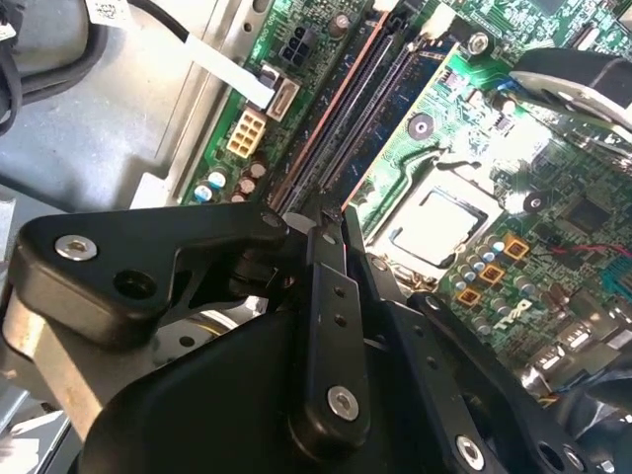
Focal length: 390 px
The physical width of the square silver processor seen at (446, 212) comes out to 55 millimetres.
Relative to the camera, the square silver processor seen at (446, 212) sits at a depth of 195 millimetres.
